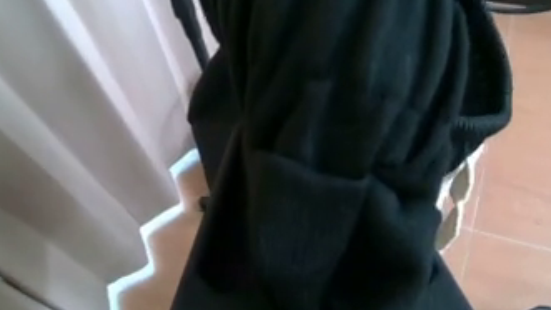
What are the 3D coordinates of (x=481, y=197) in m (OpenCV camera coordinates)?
(0.530, 0.109, 1.417)

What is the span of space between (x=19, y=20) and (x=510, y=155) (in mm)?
1225

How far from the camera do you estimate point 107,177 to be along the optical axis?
51.49 inches

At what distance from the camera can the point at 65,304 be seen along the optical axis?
1.16 m

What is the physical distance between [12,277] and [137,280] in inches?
19.95

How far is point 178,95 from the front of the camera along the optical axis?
4.832 feet

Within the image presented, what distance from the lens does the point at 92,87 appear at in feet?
3.61

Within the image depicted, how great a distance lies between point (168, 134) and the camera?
1.52 m

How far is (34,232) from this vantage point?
111.6 centimetres

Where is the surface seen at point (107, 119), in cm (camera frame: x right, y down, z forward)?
(-37.2, -7.9, 118.5)

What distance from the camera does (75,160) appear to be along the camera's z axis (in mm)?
1197

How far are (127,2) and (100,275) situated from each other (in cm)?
69.1

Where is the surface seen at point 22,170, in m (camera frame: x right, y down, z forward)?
(-0.475, 0.030, 0.998)

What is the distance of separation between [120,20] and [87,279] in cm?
62.7

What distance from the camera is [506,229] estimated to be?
4.487 feet

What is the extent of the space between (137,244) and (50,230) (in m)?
0.32

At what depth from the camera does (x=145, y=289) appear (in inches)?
57.02
